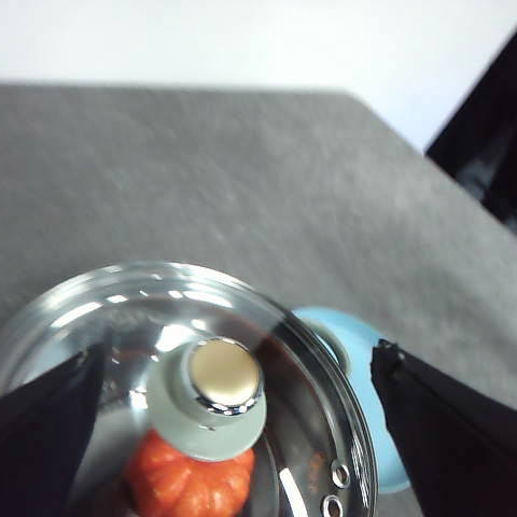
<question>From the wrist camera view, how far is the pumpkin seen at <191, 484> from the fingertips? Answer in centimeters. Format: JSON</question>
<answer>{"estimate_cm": 18.4}</answer>
